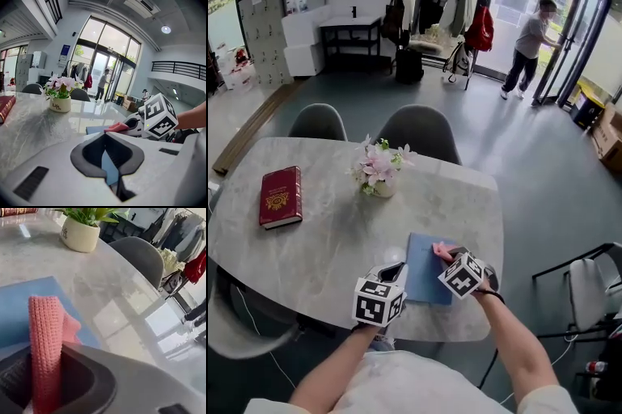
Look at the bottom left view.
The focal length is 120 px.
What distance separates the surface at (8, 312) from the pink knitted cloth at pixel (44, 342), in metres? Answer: ~0.089 metres
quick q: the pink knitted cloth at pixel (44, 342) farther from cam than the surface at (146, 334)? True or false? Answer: False.
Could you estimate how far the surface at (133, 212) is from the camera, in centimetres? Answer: Depth: 226.1 centimetres.
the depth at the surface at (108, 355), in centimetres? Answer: Estimated at 9.0 centimetres.
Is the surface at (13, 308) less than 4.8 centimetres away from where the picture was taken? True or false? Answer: False.
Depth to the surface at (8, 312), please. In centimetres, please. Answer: The depth is 11.2 centimetres.
